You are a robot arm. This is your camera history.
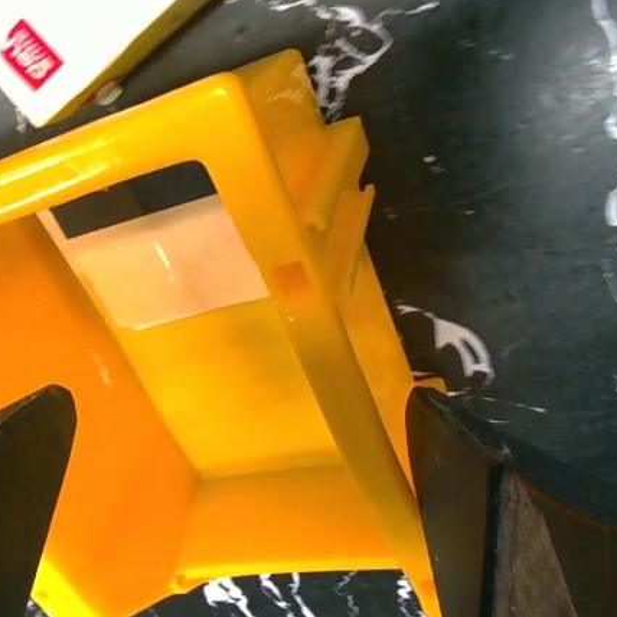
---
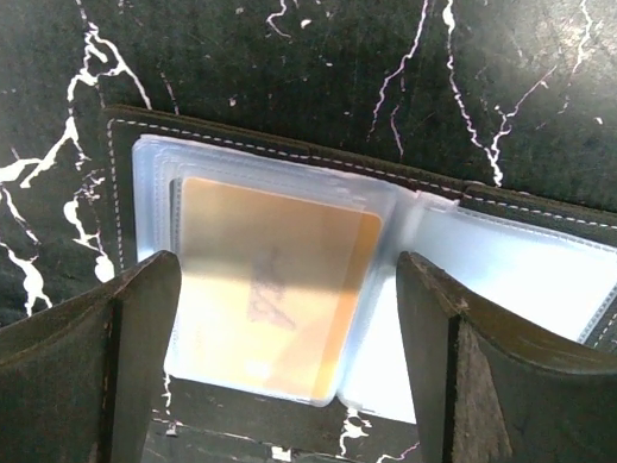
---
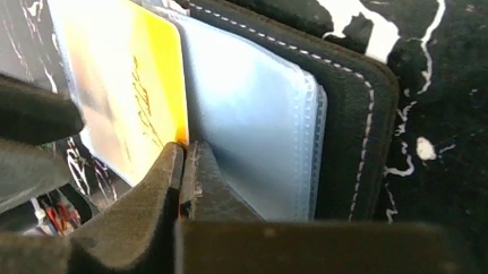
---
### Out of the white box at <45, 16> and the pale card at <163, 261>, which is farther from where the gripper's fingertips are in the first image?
white box

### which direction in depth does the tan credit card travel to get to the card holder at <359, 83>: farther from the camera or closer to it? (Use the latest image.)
closer

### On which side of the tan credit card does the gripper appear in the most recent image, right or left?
right

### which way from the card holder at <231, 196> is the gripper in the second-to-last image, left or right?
right

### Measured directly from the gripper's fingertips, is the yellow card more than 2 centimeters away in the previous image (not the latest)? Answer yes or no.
No.

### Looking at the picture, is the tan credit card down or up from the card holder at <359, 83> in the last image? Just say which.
up

